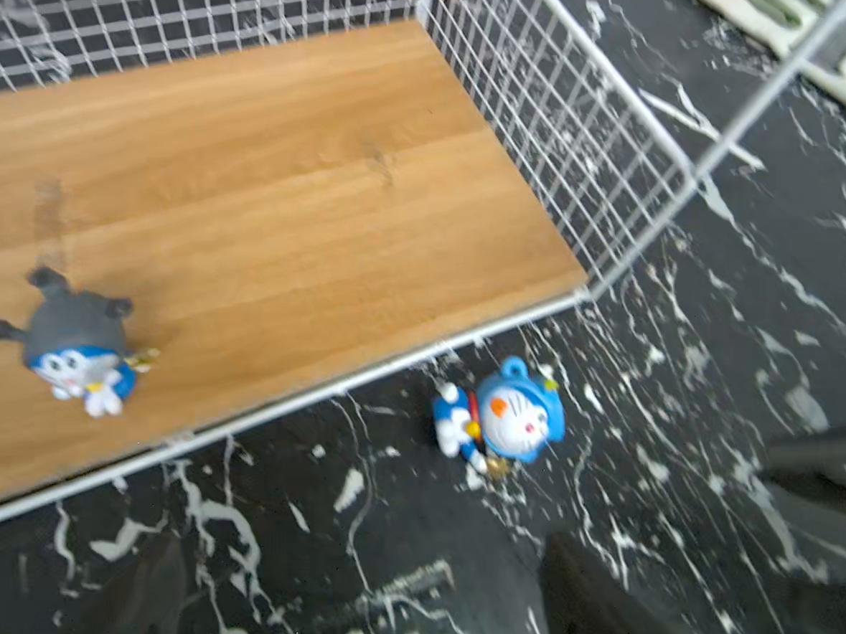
> In the image, which vertical direction moves the gripper away from the bottom board at (309,214)?
1. up 2. down
2
> The grey-hooded blue-and-white figurine at (74,351) is fixed in place; which horizontal direction should the teal-hooded blue-and-white toy at (501,423) be shifted to reach it?
1. right 2. left
2
> Picture-wise, does getting the bottom board at (309,214) to the teal-hooded blue-and-white toy at (501,423) require moving it down or up?
1. up 2. down
2
> The location of the bottom board at (309,214): how do I move the grey-hooded blue-and-white figurine at (74,351) there, using the camera's left/right, up/down and forward/back?
1. left: 61 millimeters, up: 49 millimeters, forward: 79 millimeters 2. right: 61 millimeters, up: 49 millimeters, forward: 79 millimeters 3. right: 61 millimeters, down: 49 millimeters, forward: 79 millimeters 4. left: 61 millimeters, down: 49 millimeters, forward: 79 millimeters
2
